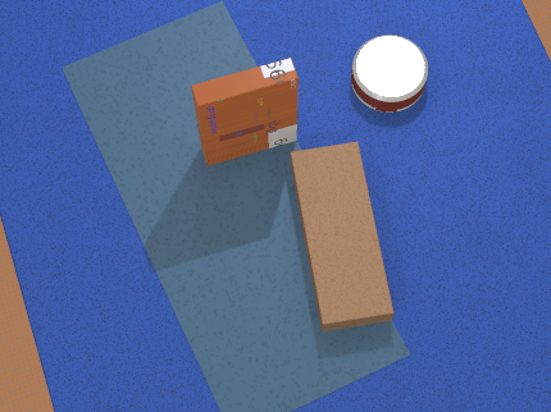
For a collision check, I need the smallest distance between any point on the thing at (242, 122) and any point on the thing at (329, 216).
2.4 cm
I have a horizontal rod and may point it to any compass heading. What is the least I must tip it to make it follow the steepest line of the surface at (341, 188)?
0 degrees
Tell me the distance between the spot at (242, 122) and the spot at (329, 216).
13.7 cm
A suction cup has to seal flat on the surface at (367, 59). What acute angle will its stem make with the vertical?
0 degrees
